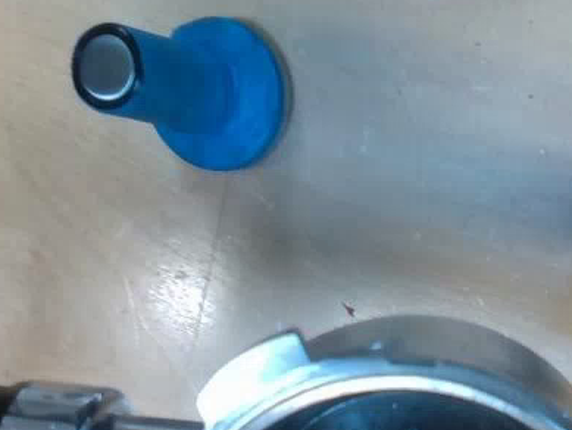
| the blue tamper near (197, 87) est. width (m) | 0.044 |
| camera range to the blue tamper near (197, 87) (m) | 0.277 |
